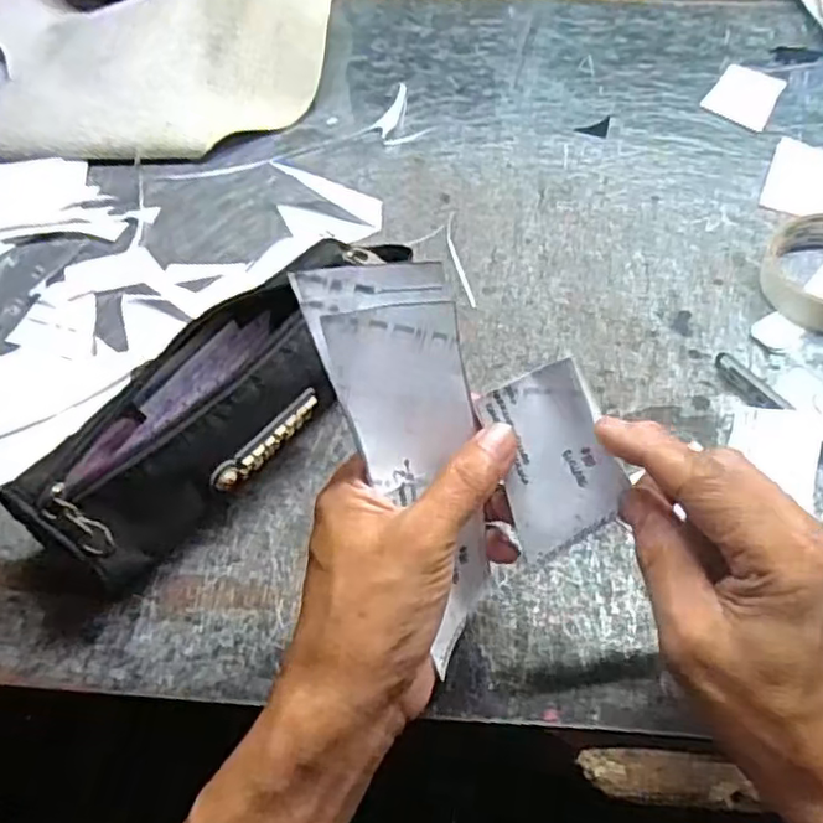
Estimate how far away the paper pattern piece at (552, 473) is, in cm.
31.9
